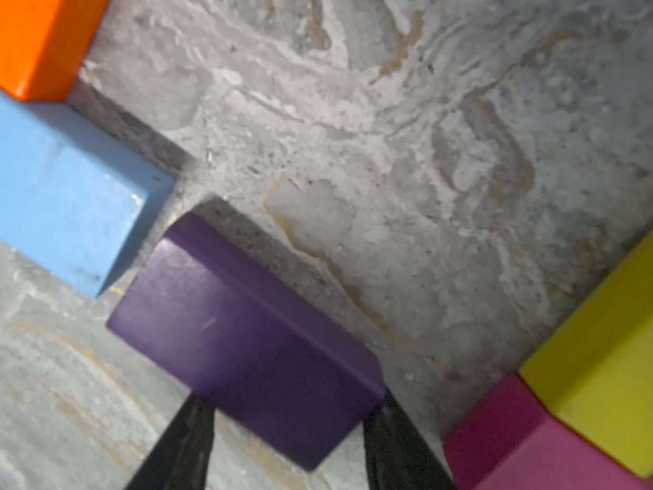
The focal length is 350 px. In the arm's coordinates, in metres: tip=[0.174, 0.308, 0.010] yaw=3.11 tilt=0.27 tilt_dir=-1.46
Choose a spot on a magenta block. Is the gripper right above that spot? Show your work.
Magenta block: pixel (528, 460)
Spot straight below the gripper: (295, 403)
Error right in the image ≈ 0.053 m
Error up in the image ≈ -0.001 m
Image right, in the arm's axes = (cos(yaw), sin(yaw)) = (cos(3.11), sin(3.11)) = (-1.000, 0.032)
Image up, in the arm's axes = (-sin(yaw), cos(yaw)) = (-0.032, -1.000)
Move = error right × image right + error up × image up = 0.053 × (-1.000, 0.032) + (-0.001) × (-0.032, -1.000) = (-0.053, 0.003) m
Target = tip + move = (0.174, 0.308) + (-0.053, 0.003) = (0.121, 0.311) m
Length of the move = √((-0.053)² + 0.003²) = 0.053 m
Lined up (within 0.02 m)? 0.053 ≥ 0.02, so no
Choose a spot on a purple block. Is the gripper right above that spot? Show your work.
Purple block: pixel (244, 329)
Spot straight below the gripper: (295, 403)
Error right in the image ≈ -0.012 m
Error up in the image ≈ 0.027 m
Image right, in the arm's axes = (cos(yaw), sin(yaw)) = (cos(3.11), sin(3.11)) = (-1.000, 0.032)
Image up, in the arm's axes = (-sin(yaw), cos(yaw)) = (-0.032, -1.000)
Move = error right × image right + error up × image up = -0.012 × (-1.000, 0.032) + 0.027 × (-0.032, -1.000) = (0.011, -0.027) m
Target = tip + move = (0.174, 0.308) + (0.011, -0.027) = (0.185, 0.281) m
Length of the move = √(0.011² + (-0.027)²) = 0.029 m
Lined up (within 0.02 m)? 0.029 ≥ 0.02, so no
